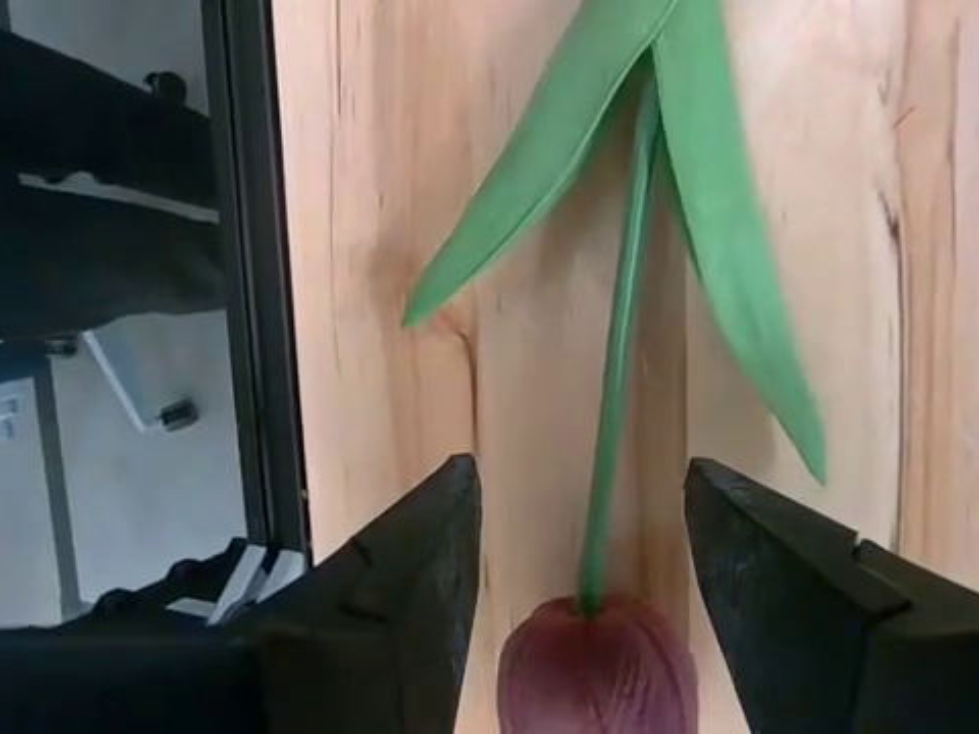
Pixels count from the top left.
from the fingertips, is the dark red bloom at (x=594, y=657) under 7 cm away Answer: yep
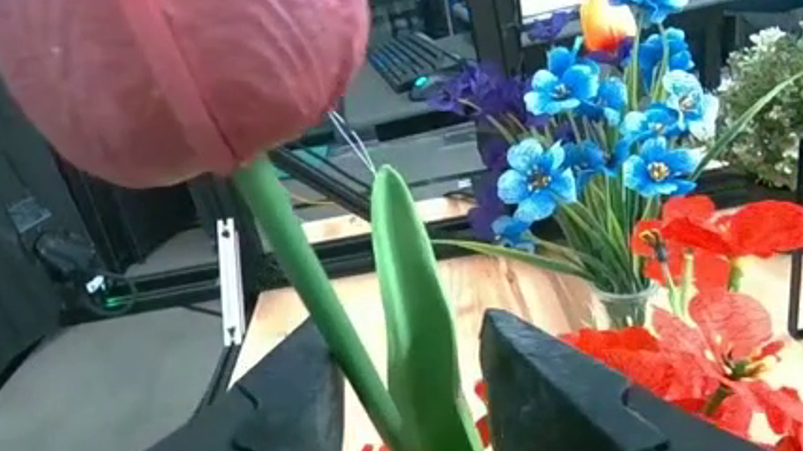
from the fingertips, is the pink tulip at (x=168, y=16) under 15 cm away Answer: yep
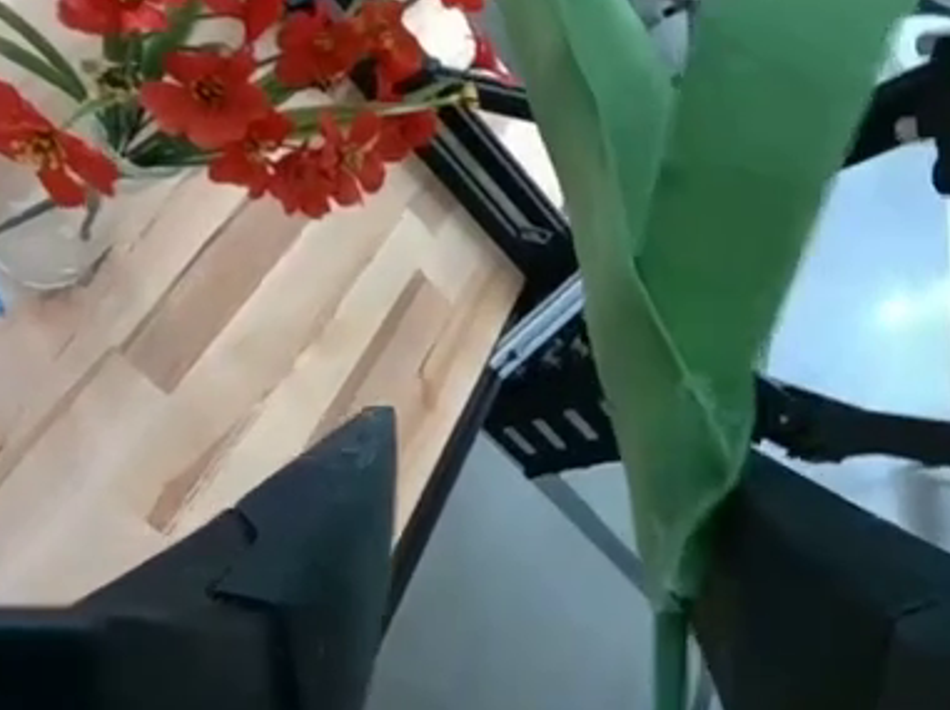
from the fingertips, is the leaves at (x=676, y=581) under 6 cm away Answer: yep
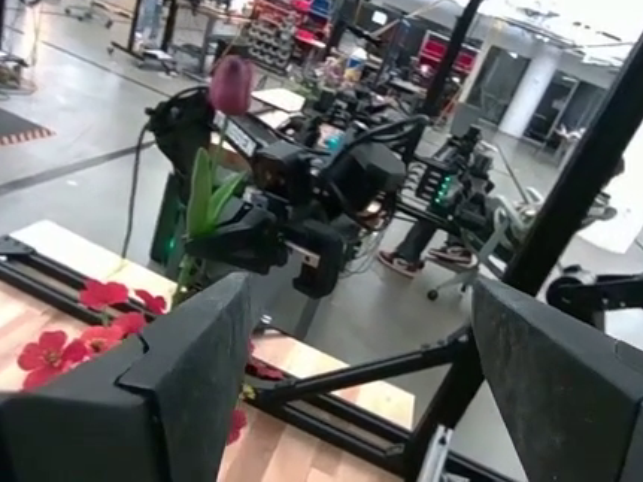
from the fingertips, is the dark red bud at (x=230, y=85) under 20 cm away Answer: nope
